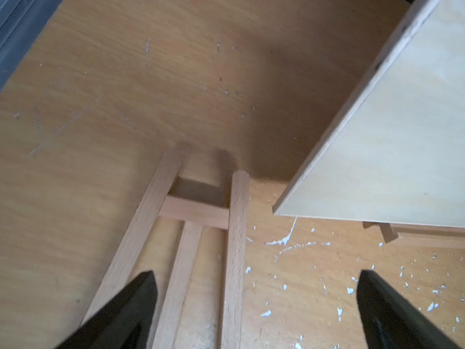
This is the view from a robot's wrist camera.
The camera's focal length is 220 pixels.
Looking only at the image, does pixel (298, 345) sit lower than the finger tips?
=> yes
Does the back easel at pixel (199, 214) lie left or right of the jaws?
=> left
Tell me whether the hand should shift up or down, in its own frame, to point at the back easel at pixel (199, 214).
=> down
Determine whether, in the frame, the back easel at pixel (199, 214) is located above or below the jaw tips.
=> above
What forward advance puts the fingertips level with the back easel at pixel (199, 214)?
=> 101 mm
